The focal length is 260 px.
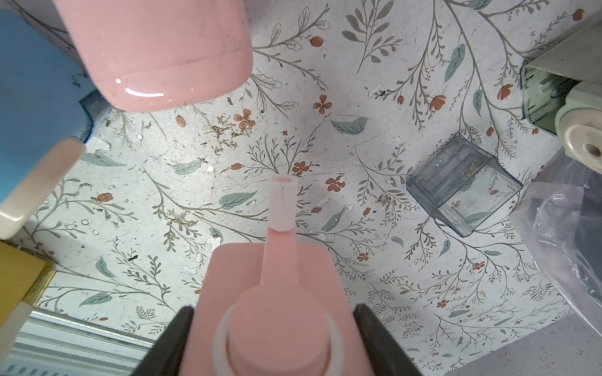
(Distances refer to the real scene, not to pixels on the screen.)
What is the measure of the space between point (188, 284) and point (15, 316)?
122mm

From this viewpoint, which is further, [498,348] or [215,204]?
[498,348]

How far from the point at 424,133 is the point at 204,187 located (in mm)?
176

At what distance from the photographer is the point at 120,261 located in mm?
224

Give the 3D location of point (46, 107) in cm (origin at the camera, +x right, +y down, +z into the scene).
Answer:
(-10.9, -3.2, 10.2)

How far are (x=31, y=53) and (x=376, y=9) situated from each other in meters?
0.179

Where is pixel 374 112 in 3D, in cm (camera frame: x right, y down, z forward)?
(5.2, -5.2, 19.1)

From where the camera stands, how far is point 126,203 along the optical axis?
0.191 meters

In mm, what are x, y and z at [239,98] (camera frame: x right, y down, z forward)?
(-41, -55, 164)

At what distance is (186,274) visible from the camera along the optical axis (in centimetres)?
24.8

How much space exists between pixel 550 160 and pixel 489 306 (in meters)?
0.246

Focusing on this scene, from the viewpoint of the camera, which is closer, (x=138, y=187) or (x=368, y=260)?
(x=138, y=187)

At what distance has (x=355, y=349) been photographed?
0.071m

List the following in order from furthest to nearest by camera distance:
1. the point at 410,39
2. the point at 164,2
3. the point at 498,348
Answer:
1. the point at 498,348
2. the point at 410,39
3. the point at 164,2

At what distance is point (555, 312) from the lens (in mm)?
468

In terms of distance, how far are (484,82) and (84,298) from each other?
0.383 meters

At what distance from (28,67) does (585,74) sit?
0.288m

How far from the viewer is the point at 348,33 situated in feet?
0.513

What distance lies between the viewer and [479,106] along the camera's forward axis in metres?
0.207

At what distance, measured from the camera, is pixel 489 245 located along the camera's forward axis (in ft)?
1.048

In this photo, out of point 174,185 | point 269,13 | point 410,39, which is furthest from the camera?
point 174,185

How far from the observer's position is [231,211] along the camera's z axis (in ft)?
0.710

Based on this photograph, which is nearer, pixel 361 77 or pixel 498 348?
pixel 361 77
